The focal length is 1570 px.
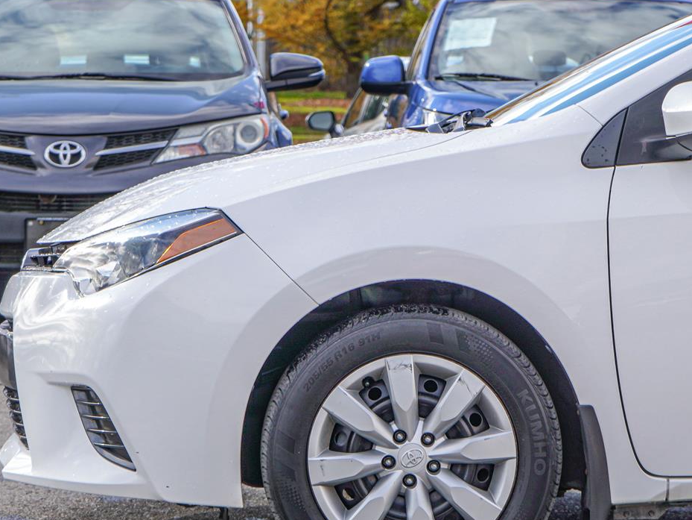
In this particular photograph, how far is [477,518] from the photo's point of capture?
388 centimetres

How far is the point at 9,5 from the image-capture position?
879 centimetres

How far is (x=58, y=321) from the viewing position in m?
4.11

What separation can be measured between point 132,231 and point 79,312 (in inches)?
9.7

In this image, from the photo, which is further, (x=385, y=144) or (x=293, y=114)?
(x=293, y=114)

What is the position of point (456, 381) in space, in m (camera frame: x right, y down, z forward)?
(0.27, 0.30, 3.87)

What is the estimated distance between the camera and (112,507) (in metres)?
5.00

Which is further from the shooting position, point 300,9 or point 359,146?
point 300,9

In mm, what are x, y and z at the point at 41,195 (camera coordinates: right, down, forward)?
(-1428, -299, 7467)

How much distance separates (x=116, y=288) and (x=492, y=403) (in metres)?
0.99

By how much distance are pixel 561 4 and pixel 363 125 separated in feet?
8.77

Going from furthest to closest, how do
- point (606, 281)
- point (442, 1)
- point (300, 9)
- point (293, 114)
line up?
1. point (293, 114)
2. point (300, 9)
3. point (442, 1)
4. point (606, 281)

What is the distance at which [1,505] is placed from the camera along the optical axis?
499cm

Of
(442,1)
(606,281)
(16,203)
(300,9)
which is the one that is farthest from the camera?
(300,9)

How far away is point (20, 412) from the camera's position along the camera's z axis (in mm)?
4317

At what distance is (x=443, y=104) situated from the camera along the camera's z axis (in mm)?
7919

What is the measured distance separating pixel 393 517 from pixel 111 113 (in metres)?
4.14

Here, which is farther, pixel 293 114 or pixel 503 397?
pixel 293 114

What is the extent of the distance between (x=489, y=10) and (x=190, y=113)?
2210 millimetres

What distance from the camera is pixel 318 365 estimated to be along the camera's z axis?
387 centimetres

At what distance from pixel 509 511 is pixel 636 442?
1.19ft

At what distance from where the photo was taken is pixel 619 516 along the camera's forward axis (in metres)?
4.03

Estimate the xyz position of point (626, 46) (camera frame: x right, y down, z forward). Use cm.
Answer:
(83, -64, 465)
